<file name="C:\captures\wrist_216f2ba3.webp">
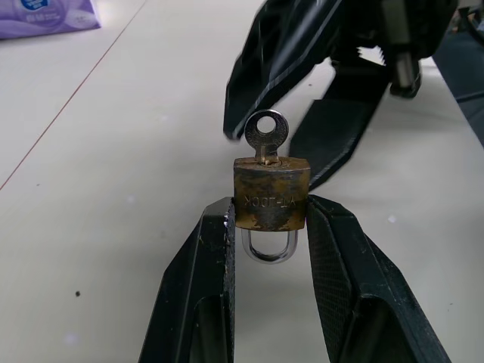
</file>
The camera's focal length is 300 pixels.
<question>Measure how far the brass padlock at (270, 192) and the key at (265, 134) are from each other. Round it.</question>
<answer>About 0.02 metres.</answer>
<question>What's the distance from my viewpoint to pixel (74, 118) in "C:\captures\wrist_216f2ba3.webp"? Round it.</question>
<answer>About 0.27 metres.</answer>
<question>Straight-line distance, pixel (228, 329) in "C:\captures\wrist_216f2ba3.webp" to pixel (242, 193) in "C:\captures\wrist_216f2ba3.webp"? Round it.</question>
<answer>About 0.04 metres.</answer>
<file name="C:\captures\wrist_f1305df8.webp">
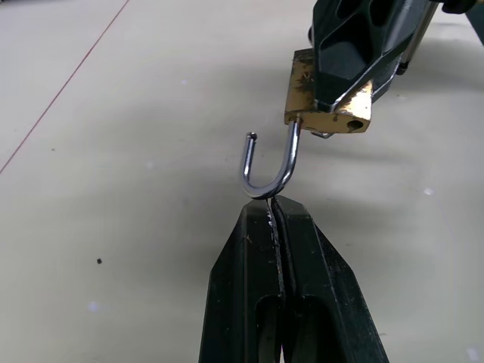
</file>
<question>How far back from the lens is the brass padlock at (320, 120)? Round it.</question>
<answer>About 0.09 metres.</answer>
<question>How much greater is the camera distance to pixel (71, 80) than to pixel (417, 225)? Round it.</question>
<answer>About 0.08 metres.</answer>
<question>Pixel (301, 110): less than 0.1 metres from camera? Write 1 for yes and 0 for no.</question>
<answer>1</answer>
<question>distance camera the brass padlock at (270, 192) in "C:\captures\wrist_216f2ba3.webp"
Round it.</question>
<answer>About 0.09 metres.</answer>
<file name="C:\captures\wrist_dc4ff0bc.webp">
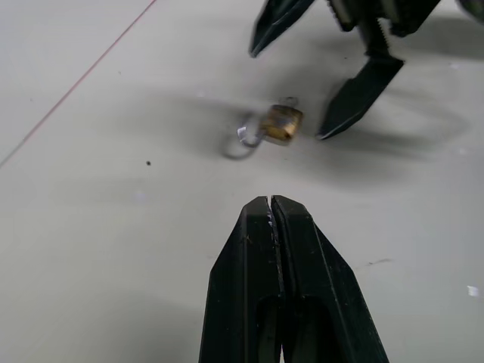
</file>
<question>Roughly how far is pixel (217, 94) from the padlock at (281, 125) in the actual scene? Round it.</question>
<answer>About 0.06 metres.</answer>
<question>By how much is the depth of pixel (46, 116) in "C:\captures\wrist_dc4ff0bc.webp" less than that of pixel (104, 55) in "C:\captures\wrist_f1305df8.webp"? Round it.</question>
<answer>0.06 metres.</answer>
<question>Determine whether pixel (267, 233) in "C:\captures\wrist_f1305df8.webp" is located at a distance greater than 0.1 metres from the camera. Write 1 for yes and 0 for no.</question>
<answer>0</answer>
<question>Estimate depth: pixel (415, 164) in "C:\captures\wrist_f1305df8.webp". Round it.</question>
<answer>About 0.20 metres.</answer>
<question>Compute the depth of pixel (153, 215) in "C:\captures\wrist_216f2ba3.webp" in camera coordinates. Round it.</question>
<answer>About 0.20 metres.</answer>
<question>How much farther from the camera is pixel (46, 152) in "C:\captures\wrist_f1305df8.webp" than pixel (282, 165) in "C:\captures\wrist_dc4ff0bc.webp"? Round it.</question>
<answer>0.03 metres.</answer>
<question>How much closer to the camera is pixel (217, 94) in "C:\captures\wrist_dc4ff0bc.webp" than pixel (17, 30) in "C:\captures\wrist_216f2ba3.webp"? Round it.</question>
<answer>0.12 metres.</answer>
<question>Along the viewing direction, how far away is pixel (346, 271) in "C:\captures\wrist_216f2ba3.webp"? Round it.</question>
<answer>About 0.06 metres.</answer>
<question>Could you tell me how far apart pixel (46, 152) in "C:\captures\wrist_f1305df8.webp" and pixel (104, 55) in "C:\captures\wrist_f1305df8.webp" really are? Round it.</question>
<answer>About 0.12 metres.</answer>
